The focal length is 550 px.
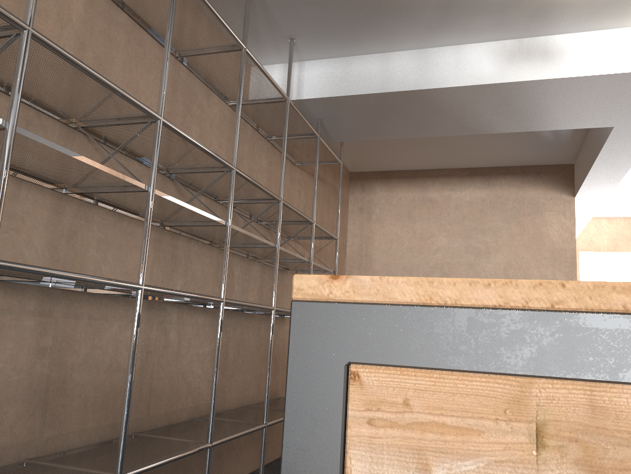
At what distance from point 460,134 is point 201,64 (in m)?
1.83

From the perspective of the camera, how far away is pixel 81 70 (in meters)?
1.50

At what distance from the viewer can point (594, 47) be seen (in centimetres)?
280

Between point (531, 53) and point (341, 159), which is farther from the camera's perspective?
point (341, 159)

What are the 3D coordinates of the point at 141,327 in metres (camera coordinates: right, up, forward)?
(-0.75, -0.39, 2.35)

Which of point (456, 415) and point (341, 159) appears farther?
point (341, 159)

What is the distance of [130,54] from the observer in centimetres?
228

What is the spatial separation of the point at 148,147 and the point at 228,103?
101 cm

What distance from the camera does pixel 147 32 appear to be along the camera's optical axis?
2394 mm

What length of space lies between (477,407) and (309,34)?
286 cm

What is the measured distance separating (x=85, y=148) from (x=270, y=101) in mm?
1241

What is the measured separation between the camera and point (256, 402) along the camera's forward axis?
3.50 meters

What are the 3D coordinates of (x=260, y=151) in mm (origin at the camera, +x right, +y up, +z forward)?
(-355, 549, 3560)

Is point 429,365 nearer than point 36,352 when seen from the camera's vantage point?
Yes

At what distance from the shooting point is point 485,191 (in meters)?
5.30

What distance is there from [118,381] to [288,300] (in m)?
1.92

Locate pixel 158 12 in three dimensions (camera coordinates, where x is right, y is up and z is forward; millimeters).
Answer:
(-710, 1009, 2474)

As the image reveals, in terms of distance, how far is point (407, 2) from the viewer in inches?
105

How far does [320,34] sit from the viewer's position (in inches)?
118

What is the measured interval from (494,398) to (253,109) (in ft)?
9.61

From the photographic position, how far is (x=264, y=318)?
3.62m

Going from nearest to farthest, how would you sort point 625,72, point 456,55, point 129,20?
point 129,20 < point 625,72 < point 456,55

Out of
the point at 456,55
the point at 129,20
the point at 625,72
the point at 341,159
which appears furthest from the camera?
the point at 341,159
